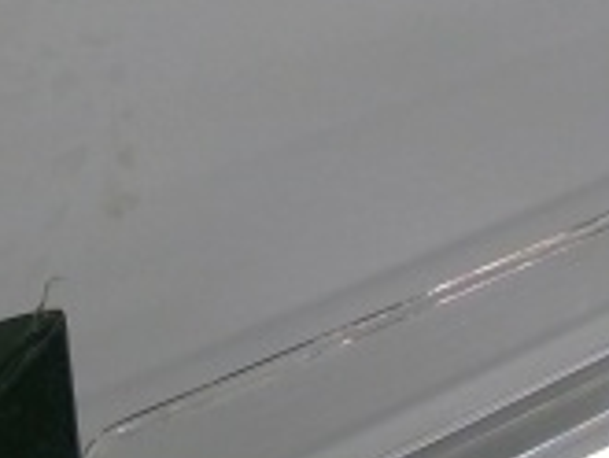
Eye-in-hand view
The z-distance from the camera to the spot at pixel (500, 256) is 26.5 cm.
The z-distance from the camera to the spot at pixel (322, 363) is 24.2 cm.
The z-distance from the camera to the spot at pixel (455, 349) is 24.3 cm.
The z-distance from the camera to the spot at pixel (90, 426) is 23.4 cm.
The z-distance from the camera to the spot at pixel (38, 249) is 27.6 cm.
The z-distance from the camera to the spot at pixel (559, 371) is 23.6 cm.
